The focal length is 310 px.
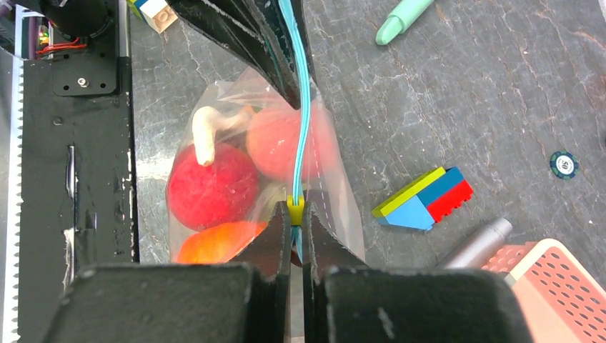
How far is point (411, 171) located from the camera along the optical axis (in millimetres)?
397

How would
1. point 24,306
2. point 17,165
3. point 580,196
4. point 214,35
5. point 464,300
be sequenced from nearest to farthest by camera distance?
point 464,300 → point 214,35 → point 24,306 → point 17,165 → point 580,196

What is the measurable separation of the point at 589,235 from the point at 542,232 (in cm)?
6.8

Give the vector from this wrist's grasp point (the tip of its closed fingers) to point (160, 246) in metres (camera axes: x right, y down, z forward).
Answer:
(-0.157, 0.066, 0.197)

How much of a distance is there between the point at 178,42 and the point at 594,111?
592mm

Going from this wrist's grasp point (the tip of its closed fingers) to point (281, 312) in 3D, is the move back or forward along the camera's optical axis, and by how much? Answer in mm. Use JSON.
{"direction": "back", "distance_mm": 96}

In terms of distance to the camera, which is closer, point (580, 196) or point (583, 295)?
point (583, 295)

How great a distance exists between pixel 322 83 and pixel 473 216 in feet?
0.855

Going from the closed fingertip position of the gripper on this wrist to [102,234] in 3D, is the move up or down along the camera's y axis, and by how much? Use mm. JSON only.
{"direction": "down", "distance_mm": 52}

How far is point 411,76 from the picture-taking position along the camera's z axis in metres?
0.422

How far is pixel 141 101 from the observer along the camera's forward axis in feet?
1.225

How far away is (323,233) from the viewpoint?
4.01 inches

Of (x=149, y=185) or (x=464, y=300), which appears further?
(x=149, y=185)

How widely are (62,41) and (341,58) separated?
34.1 centimetres

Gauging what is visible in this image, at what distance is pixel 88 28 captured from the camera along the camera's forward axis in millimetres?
352

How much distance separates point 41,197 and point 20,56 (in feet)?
0.567

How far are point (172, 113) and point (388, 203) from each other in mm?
279

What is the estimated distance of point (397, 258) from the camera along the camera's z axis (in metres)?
0.375

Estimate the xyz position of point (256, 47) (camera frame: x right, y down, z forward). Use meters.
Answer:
(-0.021, -0.058, 0.143)

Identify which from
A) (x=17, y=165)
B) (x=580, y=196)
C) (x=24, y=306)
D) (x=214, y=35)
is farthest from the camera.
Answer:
(x=580, y=196)

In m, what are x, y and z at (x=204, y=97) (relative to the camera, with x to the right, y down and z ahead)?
(-0.115, -0.088, 0.364)

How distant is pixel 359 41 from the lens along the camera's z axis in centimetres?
42.2

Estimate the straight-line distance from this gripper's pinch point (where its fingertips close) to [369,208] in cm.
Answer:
24.9

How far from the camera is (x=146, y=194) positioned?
355mm

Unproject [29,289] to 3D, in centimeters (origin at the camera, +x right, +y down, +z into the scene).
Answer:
(-28.4, 12.2, 32.1)

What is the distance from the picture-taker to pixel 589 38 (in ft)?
1.538

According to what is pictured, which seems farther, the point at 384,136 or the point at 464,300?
the point at 384,136
